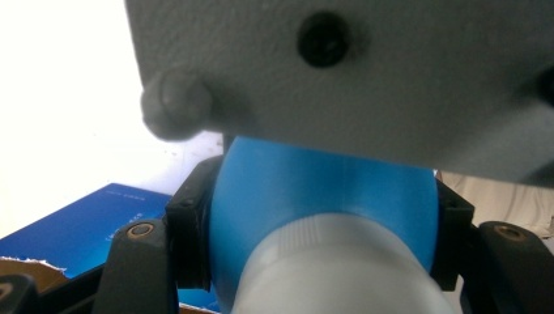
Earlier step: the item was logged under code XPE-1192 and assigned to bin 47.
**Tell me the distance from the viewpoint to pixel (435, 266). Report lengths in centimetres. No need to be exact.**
8cm

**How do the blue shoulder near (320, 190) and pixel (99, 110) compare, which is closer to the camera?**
the blue shoulder near (320, 190)

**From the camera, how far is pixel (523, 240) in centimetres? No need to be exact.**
7cm

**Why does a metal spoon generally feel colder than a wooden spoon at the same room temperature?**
Metal conducts heat away from the hand more quickly than wood does.

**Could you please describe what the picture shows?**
The picture shows a rounded blue object with a white cap between black gripper parts, beneath a grey plate, with a dark blue printed item at the left and a bright white area behind it.

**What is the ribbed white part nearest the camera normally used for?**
It appears to be a cap, which is normally used to close a container and keep its contents inside.

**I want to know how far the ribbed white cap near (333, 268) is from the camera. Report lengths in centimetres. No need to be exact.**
5cm

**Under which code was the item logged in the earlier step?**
XPE-1192

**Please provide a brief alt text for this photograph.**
A close-up from a robotic gripper shows a blue object with a ribbed white cap between its black jaws.

